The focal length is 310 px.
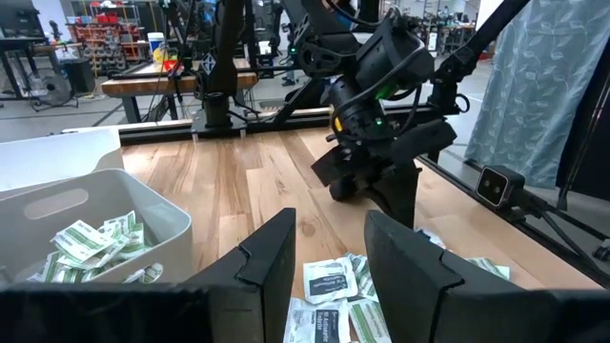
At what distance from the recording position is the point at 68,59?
3837mm

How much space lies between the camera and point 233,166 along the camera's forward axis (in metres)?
0.552

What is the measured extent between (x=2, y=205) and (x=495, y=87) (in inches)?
83.70

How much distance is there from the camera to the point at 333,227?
37.4 cm

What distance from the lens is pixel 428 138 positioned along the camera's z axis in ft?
0.993

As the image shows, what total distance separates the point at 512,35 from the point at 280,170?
1.756 metres

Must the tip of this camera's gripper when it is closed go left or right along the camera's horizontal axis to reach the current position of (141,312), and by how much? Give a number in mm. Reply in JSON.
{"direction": "left", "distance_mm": 28}

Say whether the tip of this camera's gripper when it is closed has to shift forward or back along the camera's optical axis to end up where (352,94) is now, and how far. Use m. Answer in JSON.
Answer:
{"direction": "forward", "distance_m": 0.227}

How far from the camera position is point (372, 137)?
1.060 ft

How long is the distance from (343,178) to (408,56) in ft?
0.514

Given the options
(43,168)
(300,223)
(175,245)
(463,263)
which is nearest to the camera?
(463,263)

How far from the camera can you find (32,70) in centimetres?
384.2

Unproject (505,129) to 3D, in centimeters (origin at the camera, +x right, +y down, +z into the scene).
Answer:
(114.1, -27.0, 176.2)

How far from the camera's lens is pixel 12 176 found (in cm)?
47.4

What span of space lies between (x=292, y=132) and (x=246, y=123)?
10.9 centimetres

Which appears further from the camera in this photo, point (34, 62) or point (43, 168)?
point (34, 62)

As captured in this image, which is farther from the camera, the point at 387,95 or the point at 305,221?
the point at 305,221

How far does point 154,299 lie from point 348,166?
334mm

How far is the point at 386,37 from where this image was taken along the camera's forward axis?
30.0 centimetres

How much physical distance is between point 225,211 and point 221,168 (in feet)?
0.502

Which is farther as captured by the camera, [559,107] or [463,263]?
[559,107]

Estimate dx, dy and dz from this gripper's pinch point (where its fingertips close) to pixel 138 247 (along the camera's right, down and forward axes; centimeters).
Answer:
(-16.9, 4.8, 18.0)

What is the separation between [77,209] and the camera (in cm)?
35.6

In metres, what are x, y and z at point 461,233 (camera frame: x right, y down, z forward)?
(0.176, 0.066, 0.350)

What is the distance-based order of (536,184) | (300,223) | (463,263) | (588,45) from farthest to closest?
(536,184) > (588,45) > (300,223) > (463,263)

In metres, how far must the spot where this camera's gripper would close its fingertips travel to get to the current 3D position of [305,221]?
0.280

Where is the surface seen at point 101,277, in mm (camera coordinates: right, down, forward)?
(-140, 69, 208)
